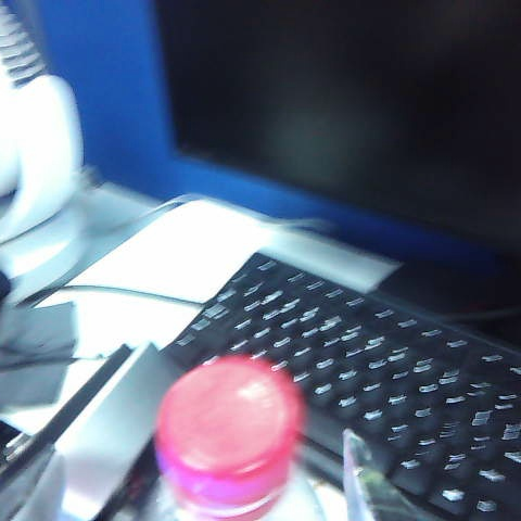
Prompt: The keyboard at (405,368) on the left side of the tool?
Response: no

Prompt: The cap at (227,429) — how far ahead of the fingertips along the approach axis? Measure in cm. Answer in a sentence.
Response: Only counting the approach direction, the cap at (227,429) is forward of the fingertip plane by 2.0 centimeters.

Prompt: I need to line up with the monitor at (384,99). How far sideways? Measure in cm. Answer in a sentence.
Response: In the left-right direction, the monitor at (384,99) is displaced from the claw by 8.3 centimeters right.

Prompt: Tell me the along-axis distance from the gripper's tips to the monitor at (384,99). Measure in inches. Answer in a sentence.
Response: Only counting the approach direction, the monitor at (384,99) is forward of the fingertip plane by 9.3 inches.

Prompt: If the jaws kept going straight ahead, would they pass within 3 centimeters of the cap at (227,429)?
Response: yes

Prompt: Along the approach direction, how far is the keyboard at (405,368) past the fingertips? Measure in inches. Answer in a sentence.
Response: To be level with the keyboard at (405,368), the gripper must still advance 8.2 inches.

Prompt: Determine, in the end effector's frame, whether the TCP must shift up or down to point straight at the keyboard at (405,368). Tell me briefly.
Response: Move the gripper down.

